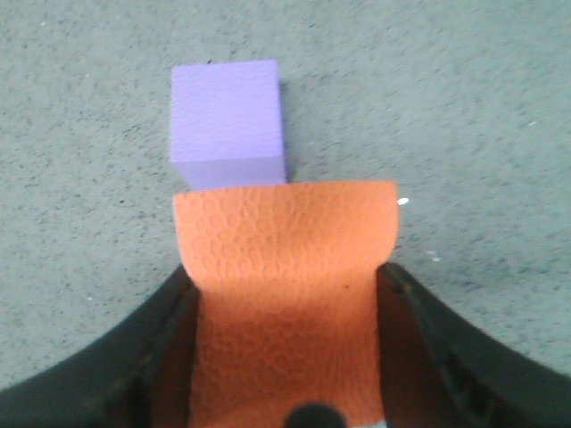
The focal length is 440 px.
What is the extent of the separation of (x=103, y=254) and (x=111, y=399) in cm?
23.9

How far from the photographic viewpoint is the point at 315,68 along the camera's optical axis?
31.5 cm

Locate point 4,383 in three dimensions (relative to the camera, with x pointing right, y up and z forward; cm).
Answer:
(-16.7, -11.3, 26.1)

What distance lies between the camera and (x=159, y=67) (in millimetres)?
323

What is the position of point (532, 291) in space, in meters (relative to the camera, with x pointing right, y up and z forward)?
(0.146, -0.058, 0.262)

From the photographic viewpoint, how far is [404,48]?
31.7 cm

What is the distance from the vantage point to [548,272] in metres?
0.265

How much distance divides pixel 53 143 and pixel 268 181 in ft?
0.525

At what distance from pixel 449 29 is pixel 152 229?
252 millimetres

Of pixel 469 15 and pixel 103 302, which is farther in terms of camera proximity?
pixel 469 15

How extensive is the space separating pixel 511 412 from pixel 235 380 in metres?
0.061

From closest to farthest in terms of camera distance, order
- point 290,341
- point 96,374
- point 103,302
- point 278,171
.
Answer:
point 96,374 → point 290,341 → point 278,171 → point 103,302

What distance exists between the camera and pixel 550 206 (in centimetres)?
27.7

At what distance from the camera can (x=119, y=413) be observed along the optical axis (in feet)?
0.210

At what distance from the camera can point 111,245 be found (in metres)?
0.284

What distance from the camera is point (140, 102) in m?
0.315

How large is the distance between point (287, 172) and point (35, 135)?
181 millimetres

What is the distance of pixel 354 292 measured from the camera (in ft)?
0.358

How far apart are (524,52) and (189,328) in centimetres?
31.3

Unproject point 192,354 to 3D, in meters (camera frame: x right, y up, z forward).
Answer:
(-0.022, -0.037, 0.101)

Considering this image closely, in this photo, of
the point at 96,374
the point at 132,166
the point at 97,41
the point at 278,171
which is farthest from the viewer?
the point at 97,41

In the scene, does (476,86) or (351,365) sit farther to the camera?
(476,86)
